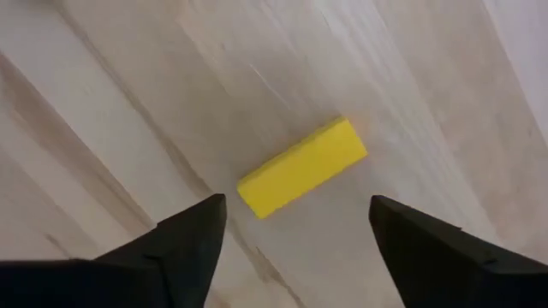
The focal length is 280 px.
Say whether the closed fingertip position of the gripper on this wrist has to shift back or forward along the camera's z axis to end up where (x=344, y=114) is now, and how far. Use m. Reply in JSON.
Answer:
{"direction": "forward", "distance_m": 0.054}

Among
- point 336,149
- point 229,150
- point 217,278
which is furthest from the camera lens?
point 217,278

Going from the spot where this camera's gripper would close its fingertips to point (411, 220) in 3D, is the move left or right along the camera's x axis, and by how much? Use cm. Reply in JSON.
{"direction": "right", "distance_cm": 3.0}

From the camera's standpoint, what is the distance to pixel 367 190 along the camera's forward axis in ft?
0.583

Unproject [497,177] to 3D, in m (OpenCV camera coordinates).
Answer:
(0.140, 0.014, 0.173)

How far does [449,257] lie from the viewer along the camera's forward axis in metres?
0.066

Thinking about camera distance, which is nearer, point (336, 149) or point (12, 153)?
point (336, 149)

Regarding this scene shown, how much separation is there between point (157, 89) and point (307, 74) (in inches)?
3.44

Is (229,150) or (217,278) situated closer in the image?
(229,150)

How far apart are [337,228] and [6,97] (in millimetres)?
221

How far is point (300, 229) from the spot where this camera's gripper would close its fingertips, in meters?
0.084

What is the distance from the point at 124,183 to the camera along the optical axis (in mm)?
179

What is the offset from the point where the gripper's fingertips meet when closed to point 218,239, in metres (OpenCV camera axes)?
(-0.030, 0.011, -0.014)

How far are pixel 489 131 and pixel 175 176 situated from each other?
19.5 centimetres

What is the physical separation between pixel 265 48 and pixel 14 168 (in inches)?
7.03

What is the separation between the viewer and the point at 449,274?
0.217 ft

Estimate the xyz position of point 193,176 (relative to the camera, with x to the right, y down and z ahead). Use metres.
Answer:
(-0.052, 0.014, 0.177)

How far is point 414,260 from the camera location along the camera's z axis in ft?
0.260

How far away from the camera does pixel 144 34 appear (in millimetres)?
153

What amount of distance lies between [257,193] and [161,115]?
0.074 meters

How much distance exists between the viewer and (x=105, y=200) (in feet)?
0.601

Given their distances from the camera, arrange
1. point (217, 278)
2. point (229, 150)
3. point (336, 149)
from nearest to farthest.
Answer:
point (336, 149) → point (229, 150) → point (217, 278)

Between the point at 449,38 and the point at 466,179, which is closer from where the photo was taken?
the point at 449,38

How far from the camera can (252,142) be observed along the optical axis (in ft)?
0.557

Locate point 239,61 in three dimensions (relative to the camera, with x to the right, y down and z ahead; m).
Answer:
(-0.020, -0.053, 0.156)

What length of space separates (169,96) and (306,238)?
127 mm

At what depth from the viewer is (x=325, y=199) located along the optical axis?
180mm
